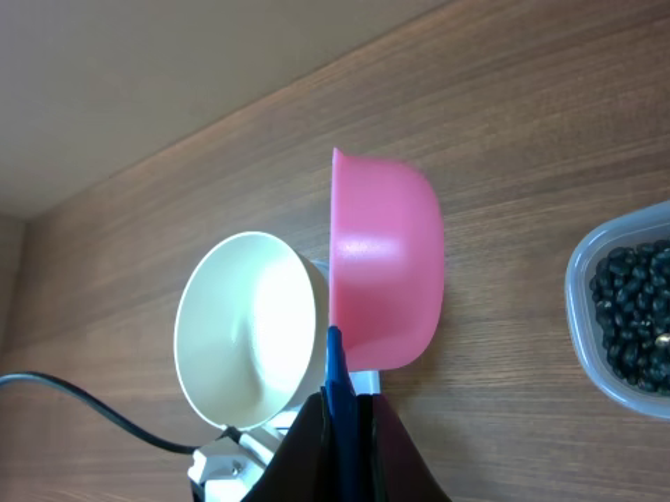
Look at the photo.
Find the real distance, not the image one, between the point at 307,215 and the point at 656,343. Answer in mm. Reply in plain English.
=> The segment joining the point at 307,215 and the point at 656,343 has a length of 349 millimeters.
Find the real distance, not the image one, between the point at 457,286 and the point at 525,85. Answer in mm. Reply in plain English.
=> The segment joining the point at 457,286 and the point at 525,85 has a length of 190 millimeters.
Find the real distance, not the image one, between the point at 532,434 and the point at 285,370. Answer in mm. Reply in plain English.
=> The segment joining the point at 532,434 and the point at 285,370 has a length of 219 millimeters.
